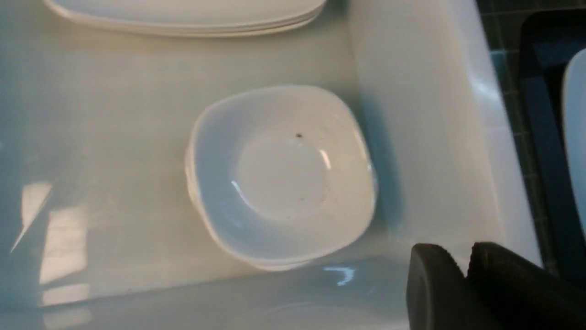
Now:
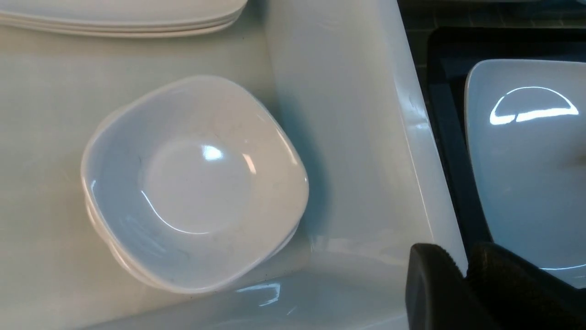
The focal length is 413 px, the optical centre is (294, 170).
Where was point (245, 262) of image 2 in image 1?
[319, 248]
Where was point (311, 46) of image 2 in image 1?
[392, 42]
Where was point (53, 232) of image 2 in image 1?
[160, 208]
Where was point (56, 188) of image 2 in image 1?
[163, 171]
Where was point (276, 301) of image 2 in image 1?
[346, 283]
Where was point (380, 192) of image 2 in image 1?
[454, 191]
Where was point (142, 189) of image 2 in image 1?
[232, 177]
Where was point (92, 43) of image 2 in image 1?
[193, 43]
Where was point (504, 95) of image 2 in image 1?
out of view
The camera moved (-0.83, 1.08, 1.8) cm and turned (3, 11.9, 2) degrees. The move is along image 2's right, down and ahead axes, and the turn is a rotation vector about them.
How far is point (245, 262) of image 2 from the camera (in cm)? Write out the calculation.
In image 1: (319, 248)
Lens distortion: small
Without the rotation = (319, 248) rotated by (-3, -11.9, -2) degrees = (236, 272)
Disparity in y = 272 - 262 = 10 px
Pixels from centre = 272 - 170 = 102 px
Depth = (focal length * move down - pixels from centre * move ahead) / disparity = (413 * 1.08 - 102 * 1.8) / 10 = (446.04 - 183.6) / 10 = 262.44 / 10 = 26.2 cm
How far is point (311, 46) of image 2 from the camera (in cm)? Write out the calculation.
In image 1: (392, 42)
Lens distortion: small
Without the rotation = (392, 42) rotated by (-3, -11.9, -2) degrees = (300, 67)
Disparity in y = 67 - 46 = 21 px
Pixels from centre = 67 - 170 = -103 px
Depth = (focal length * move down - pixels from centre * move ahead) / disparity = (413 * 1.08 - (-103) * 1.8) / 21 = (446.04 - (-185.4)) / 21 = 631.44 / 21 = 30.1 cm
